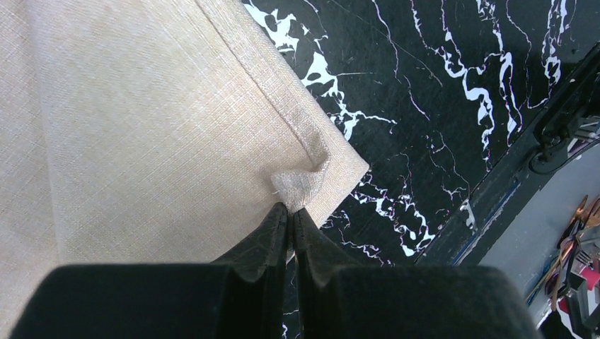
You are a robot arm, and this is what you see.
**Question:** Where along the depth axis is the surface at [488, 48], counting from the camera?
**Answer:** 27.0 centimeters

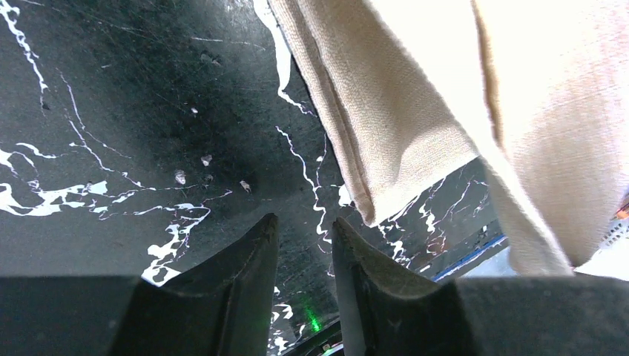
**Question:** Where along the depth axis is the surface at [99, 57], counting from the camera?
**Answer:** 8.6 centimeters

